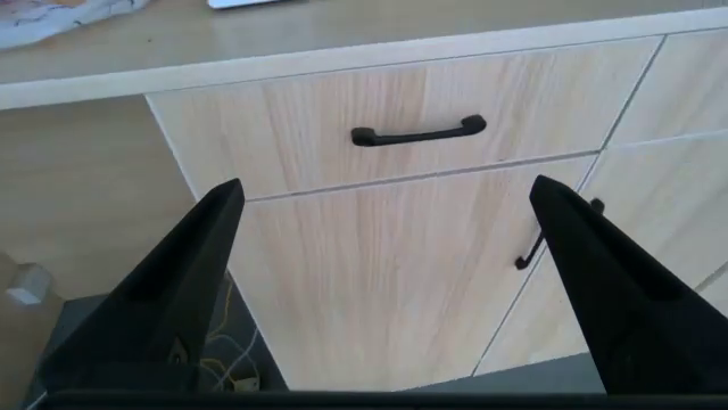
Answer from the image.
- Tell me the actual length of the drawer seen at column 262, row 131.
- roughly 18.5 inches
